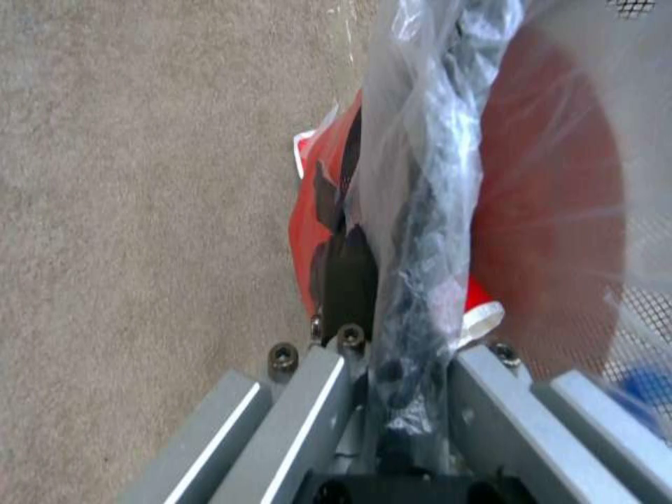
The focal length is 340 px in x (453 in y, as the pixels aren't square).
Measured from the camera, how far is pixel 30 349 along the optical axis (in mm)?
309

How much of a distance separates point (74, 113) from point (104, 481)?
0.27 metres

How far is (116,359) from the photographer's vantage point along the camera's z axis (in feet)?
1.08

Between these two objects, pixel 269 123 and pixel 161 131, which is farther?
pixel 269 123

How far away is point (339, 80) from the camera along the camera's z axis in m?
0.43

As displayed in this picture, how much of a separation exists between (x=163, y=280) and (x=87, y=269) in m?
0.07

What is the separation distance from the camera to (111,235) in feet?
1.10

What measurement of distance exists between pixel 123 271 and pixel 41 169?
4.00 inches

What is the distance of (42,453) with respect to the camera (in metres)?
0.31

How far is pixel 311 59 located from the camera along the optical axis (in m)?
0.42

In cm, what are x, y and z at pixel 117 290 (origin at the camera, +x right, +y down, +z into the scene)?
(-21.6, 3.1, 33.5)

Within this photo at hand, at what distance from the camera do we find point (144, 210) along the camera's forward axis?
34.8 centimetres

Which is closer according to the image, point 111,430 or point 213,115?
point 111,430

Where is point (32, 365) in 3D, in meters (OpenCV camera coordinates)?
(-0.277, 0.080, 0.308)

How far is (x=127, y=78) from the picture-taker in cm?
35.0

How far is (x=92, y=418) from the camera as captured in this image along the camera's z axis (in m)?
0.32

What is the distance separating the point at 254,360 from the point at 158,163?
0.19m

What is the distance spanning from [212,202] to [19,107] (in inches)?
7.18

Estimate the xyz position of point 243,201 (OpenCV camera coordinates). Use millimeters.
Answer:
(-102, -40, 381)

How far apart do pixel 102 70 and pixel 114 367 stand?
0.22 m
